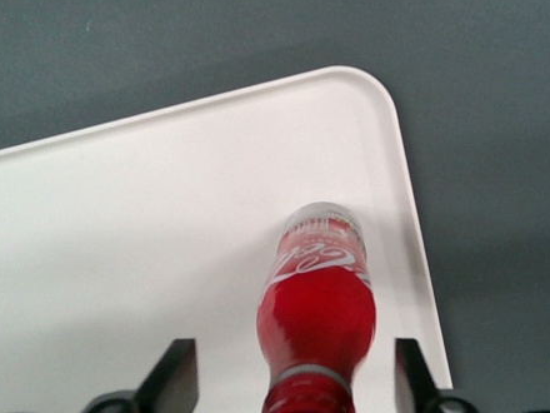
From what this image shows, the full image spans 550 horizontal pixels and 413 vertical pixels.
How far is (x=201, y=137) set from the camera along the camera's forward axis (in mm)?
302

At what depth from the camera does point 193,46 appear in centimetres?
29.2

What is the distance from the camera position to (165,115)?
30.2 centimetres

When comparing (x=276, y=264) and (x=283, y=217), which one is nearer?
(x=276, y=264)

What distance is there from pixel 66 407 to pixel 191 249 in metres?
0.150

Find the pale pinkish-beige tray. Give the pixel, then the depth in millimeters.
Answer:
(101, 230), 322 millimeters

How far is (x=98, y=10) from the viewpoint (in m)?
0.293

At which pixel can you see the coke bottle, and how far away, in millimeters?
(315,324), 171 millimeters

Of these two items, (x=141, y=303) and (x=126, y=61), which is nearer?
(x=126, y=61)

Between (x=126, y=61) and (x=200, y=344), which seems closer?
(x=126, y=61)

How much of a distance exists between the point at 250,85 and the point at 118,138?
3.51 inches

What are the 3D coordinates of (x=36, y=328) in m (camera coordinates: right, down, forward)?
(-0.160, 0.082, 0.342)

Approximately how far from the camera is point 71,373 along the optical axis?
1.140 feet

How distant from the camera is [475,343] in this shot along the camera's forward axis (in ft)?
1.043

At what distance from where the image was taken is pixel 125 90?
302 mm

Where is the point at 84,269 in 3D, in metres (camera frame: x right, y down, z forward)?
(-0.124, 0.041, 0.329)

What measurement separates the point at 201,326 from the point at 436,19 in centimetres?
24.6

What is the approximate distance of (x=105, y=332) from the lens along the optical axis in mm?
338

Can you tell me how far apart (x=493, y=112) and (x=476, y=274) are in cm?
10.6
